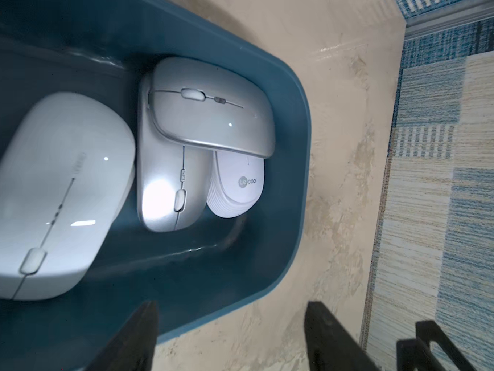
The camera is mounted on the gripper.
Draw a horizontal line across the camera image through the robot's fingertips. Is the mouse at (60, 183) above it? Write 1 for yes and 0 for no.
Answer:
1
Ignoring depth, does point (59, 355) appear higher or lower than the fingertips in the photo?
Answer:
lower
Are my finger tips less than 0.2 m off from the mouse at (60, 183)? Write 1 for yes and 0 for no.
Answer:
1
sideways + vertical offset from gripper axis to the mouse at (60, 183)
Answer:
left: 0.086 m / up: 0.030 m
